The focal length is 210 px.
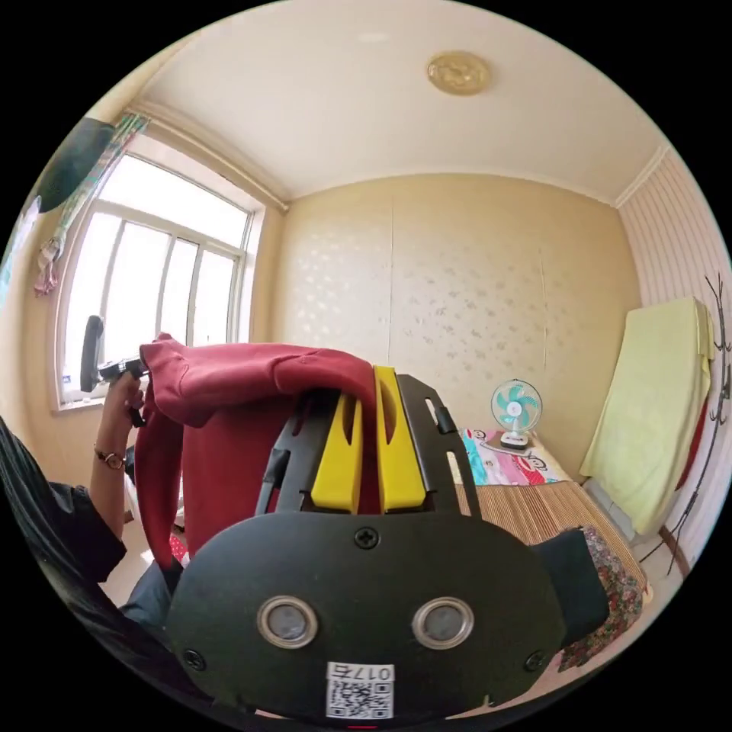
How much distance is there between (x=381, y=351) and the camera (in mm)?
2030

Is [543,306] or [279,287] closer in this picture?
[543,306]

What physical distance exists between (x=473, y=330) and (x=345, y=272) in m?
1.397

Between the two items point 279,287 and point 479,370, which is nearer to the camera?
point 479,370

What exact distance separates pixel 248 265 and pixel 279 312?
72.0cm

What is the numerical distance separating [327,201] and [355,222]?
0.594 m

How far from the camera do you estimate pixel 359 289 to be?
2057 mm

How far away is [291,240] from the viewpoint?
2.323m

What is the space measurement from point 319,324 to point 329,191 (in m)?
1.793

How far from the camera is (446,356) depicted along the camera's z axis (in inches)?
72.19

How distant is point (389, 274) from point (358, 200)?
1.065m

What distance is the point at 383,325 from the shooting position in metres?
2.003

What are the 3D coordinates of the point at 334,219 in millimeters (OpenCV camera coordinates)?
(-344, -1798, 2101)

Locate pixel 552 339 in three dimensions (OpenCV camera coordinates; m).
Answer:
(1.703, -0.311, 1.463)

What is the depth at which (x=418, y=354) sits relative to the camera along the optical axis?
1.914m

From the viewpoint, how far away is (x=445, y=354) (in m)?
1.834

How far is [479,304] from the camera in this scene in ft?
5.533

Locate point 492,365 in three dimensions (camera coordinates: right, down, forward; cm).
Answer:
(115.0, -7.7, 169.7)

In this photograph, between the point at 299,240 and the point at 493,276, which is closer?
the point at 493,276

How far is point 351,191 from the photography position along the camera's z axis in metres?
2.002

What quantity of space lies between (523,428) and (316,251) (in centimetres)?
270.9
